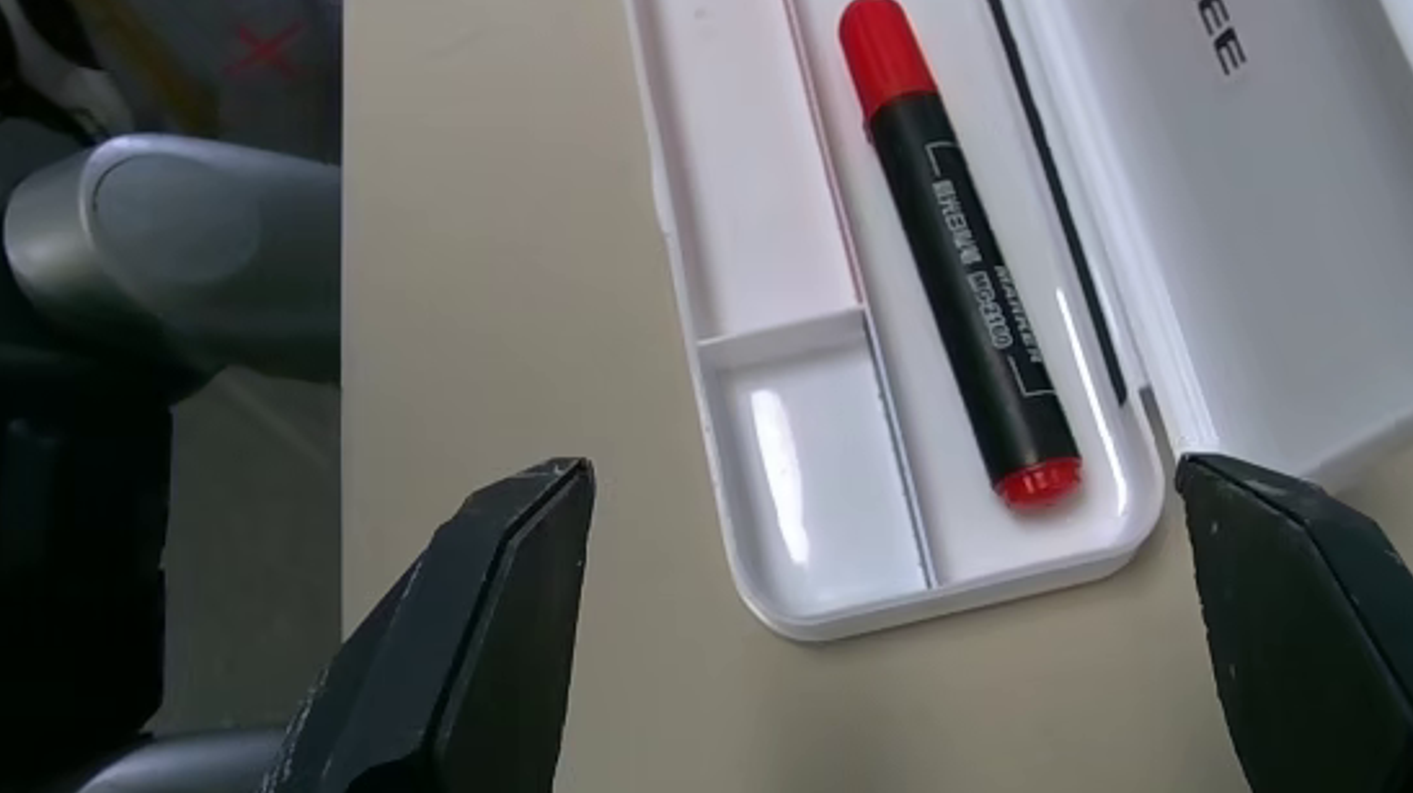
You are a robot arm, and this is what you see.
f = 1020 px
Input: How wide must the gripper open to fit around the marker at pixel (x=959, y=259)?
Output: I'd say 0.017 m.
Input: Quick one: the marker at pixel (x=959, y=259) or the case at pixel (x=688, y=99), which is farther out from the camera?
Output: The case is further away.
